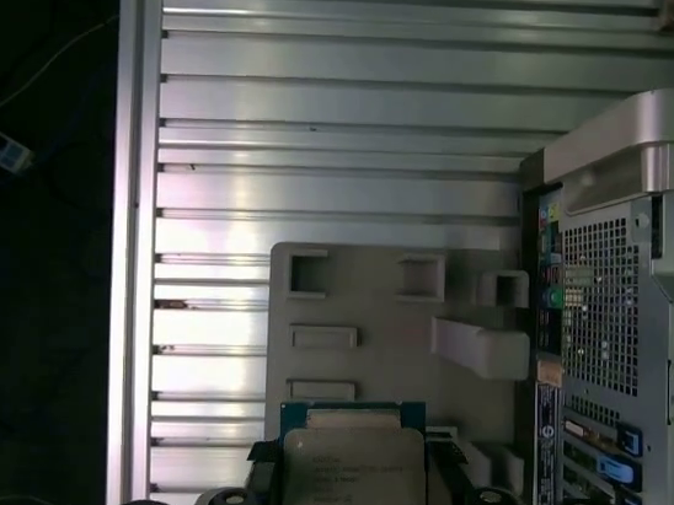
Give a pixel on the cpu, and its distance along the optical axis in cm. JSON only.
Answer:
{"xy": [353, 487], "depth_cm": 13.7}

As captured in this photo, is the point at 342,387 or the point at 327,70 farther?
the point at 327,70

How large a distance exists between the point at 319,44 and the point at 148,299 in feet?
0.887

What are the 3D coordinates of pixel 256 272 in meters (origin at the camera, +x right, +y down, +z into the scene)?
(-0.070, 0.017, 0.422)

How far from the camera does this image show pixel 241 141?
430 mm

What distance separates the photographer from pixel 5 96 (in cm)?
122.0

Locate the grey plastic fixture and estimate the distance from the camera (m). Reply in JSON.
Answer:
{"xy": [386, 323], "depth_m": 0.419}

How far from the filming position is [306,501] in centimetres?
13.6

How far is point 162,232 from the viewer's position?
420 mm

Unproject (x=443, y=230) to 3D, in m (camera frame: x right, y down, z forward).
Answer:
(0.094, -0.019, 0.434)

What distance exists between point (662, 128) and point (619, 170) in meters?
0.041

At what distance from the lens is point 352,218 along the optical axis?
432 mm

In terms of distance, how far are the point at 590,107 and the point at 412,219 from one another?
0.194m

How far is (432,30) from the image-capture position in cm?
44.8

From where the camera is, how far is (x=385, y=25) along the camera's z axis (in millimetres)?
445

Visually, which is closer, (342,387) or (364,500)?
(364,500)

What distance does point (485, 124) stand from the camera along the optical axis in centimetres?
44.3

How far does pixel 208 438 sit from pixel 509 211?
0.332 m

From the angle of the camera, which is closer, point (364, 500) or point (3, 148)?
point (364, 500)
